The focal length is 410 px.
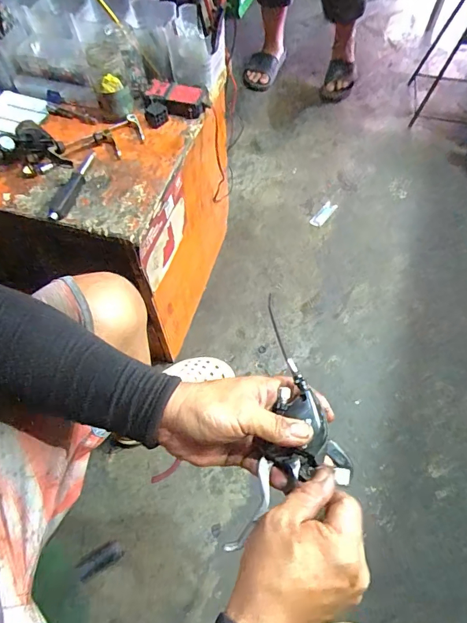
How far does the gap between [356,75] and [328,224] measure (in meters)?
0.694

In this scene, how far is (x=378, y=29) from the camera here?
1703 millimetres

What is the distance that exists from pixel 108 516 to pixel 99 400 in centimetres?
58.2

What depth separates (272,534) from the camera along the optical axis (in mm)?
324

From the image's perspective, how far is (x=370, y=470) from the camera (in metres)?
0.901

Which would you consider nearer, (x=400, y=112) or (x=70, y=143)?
(x=70, y=143)

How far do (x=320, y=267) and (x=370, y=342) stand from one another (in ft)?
0.802

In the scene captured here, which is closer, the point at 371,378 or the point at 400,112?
the point at 371,378

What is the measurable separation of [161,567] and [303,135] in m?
1.301

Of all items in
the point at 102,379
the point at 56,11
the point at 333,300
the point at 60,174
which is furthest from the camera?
the point at 333,300

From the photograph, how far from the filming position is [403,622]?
760 millimetres

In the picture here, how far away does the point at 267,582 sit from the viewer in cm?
30.5

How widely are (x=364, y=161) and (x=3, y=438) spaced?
129.8cm

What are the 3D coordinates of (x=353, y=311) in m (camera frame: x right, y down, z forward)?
(0.312, -0.001, 1.078)

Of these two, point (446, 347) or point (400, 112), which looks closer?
point (446, 347)

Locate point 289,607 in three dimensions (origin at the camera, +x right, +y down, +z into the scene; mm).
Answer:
(40, 212, 297)

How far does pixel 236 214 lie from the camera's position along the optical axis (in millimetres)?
1275

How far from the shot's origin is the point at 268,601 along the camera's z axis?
0.986ft

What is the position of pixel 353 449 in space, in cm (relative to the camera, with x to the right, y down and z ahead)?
(26.7, 30.6, 92.2)

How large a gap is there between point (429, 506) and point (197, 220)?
0.776 metres

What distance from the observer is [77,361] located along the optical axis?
0.383 metres

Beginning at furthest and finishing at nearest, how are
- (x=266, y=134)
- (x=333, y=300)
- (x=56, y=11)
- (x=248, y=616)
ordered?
(x=266, y=134) > (x=333, y=300) > (x=56, y=11) > (x=248, y=616)

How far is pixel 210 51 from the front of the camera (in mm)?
704
